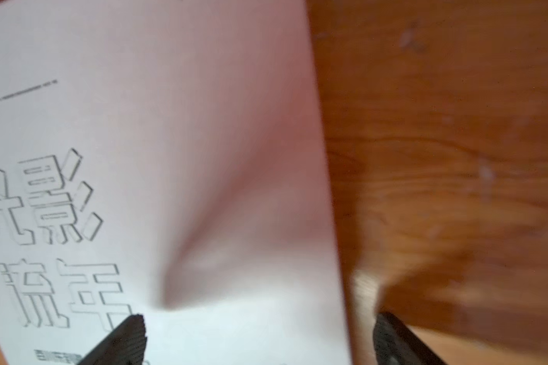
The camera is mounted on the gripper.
Straight-line distance, gripper fingertips to the white card near (110, 115)? Answer: 9.0 centimetres.
